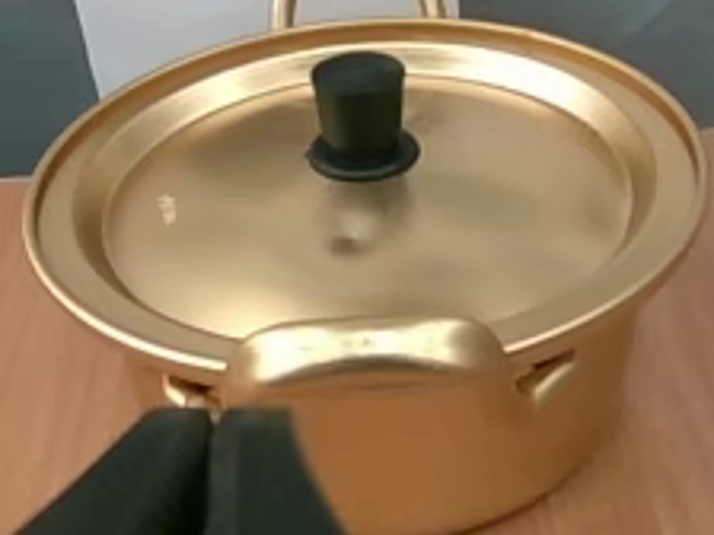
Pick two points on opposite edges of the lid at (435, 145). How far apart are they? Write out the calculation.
Physical size ~ 16.9 cm
Opposite edges: (35, 175), (693, 127)
Size in the image = sqrt((693 - 35)**2 + (175 - 127)**2) = 660 px
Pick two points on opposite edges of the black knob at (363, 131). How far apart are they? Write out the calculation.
Physical size ~ 3.1 cm
Opposite edges: (363, 52), (363, 179)
Size in the image = 179 - 52 = 127 px
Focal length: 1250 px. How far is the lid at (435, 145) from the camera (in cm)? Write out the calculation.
Distance from the camera = focal length * physical size / size in the image = 1250 * 16.9 / 660 = 32.0 cm
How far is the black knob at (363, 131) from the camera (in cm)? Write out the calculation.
Distance from the camera = focal length * physical size / size in the image = 1250 * 3.1 / 127 = 30.5 cm
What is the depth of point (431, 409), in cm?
26.1
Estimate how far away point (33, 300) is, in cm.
39.9
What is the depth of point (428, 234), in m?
0.29
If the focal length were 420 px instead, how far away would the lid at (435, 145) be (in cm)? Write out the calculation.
Distance from the camera = focal length * physical size / size in the image = 420 * 16.9 / 660 = 10.8 cm
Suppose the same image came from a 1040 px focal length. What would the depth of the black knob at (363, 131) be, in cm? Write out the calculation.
Distance from the camera = focal length * physical size / size in the image = 1040 * 3.1 / 127 = 25.4 cm
